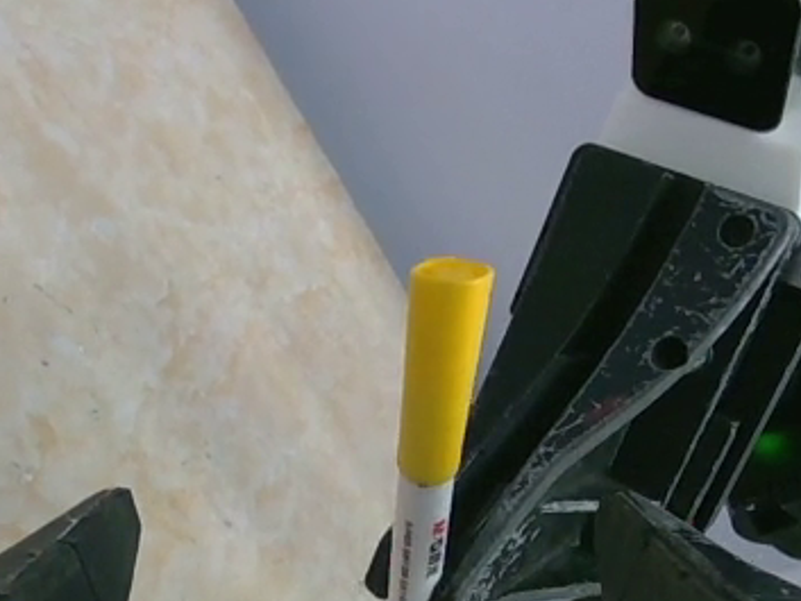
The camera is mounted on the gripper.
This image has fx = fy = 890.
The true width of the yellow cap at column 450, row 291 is 1.1cm.
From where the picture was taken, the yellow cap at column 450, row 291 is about 12.9cm away.
